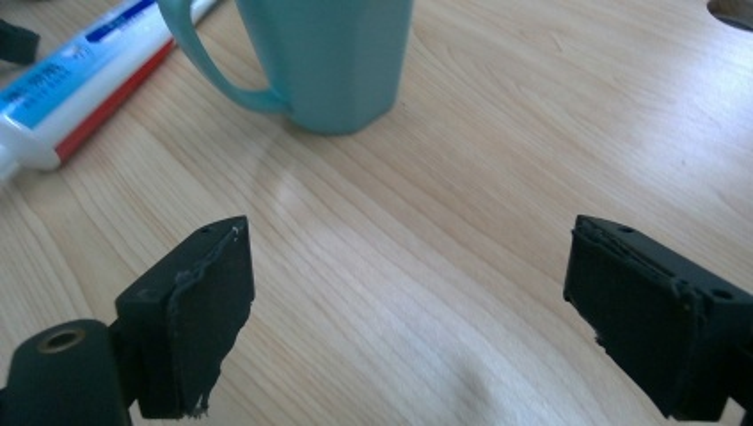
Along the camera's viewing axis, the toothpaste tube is 18.5 centimeters out.
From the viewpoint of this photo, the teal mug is 17.1 centimeters away.
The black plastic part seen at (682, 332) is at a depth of 6.8 centimeters.
